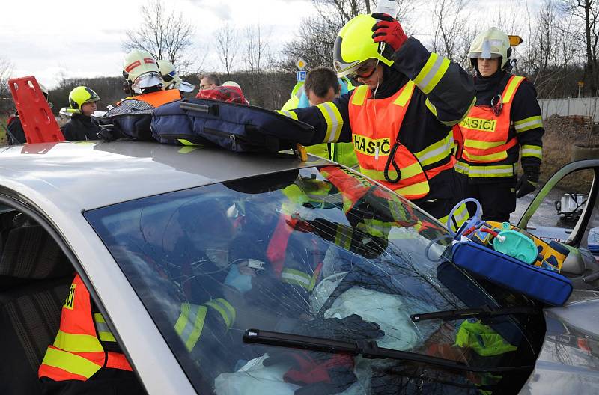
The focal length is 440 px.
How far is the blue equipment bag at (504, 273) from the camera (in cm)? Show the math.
Edge pixels: (451, 249), (571, 295)
True size ~ 42.5 cm
Size in pixels = sqrt((571 - 451)**2 + (295 - 249)**2) = 129 px
Depth = focal length * true size / size in pixels = 440 * 42.5 / 129 = 145.0 cm
